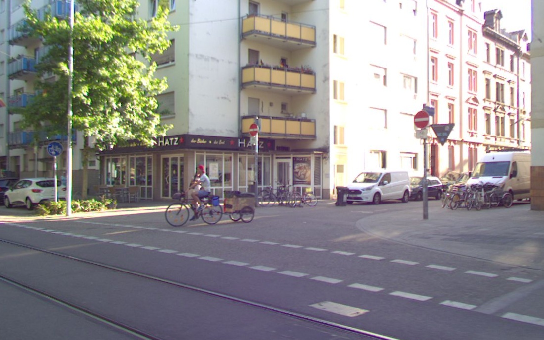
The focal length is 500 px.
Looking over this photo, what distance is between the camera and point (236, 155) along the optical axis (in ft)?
90.9

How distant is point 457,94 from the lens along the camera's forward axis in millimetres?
40190

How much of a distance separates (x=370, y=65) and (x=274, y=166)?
923cm

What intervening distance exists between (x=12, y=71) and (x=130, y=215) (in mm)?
27541

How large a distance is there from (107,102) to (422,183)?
58.0 ft

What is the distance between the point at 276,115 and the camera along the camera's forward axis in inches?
1181

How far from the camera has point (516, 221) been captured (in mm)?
13556

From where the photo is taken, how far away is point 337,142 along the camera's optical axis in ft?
99.0

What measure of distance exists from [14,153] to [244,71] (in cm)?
2703

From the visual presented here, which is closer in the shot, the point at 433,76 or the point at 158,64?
the point at 158,64

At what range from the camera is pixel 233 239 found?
11.3 metres

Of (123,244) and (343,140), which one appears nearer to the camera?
(123,244)

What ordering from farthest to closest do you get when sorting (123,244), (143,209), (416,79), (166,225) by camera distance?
(416,79) > (143,209) > (166,225) > (123,244)

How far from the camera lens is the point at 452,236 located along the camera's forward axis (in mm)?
11273

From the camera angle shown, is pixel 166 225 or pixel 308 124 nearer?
pixel 166 225

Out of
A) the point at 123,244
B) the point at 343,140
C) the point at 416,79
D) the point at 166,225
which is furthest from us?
the point at 416,79

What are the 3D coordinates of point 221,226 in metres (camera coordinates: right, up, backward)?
(-1.43, -1.56, -14.43)

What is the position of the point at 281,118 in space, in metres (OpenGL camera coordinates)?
(0.59, 2.86, -28.11)

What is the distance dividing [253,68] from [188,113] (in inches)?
173

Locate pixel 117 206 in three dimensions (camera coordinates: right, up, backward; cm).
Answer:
(-751, -174, -2522)

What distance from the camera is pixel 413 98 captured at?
35493mm

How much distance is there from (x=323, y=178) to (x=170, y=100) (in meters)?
9.53

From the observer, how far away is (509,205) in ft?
67.6
